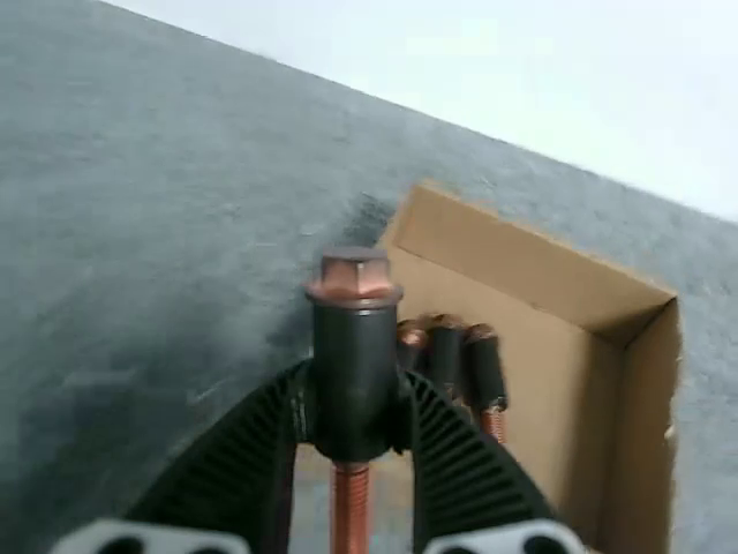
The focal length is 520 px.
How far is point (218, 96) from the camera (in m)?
0.384
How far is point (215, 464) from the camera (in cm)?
8.9
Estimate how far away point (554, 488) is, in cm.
24.7
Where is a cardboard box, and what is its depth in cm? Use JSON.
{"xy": [588, 331], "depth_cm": 30.8}
